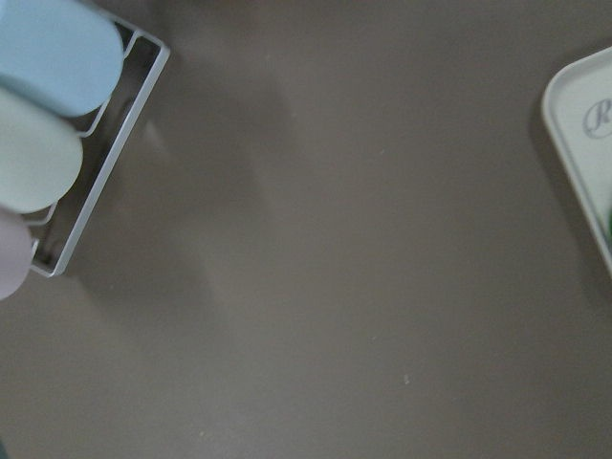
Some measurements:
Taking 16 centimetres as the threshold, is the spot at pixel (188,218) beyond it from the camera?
yes
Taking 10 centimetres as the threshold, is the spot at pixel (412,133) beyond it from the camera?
yes
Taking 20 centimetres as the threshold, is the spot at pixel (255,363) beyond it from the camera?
yes
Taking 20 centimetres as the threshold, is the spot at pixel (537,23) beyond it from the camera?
yes
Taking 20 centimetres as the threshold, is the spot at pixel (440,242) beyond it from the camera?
yes
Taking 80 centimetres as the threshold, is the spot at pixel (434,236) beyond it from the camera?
no
